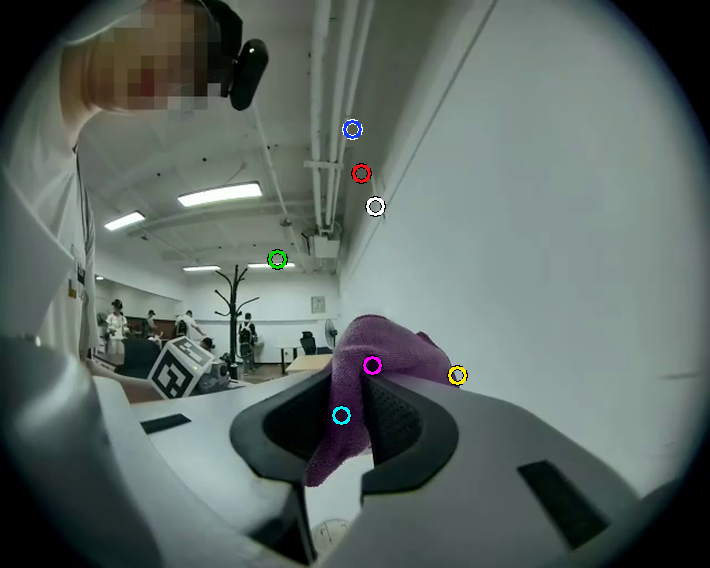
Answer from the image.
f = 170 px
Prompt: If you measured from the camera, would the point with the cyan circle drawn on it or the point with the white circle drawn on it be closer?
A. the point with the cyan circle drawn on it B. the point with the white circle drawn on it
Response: A

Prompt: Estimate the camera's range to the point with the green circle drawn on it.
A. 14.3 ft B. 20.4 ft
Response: A

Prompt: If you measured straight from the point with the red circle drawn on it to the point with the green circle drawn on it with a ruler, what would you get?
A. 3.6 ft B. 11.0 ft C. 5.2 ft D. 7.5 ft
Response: B

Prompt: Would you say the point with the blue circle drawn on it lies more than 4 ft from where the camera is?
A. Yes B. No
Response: A

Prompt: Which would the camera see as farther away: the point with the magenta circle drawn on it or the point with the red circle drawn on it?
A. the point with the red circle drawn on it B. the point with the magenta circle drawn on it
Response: A

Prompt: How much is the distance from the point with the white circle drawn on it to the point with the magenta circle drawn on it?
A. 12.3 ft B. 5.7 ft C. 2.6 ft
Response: B

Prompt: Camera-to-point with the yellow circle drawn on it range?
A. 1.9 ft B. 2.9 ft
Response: A

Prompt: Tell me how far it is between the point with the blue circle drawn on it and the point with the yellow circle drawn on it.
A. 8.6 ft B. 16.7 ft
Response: A

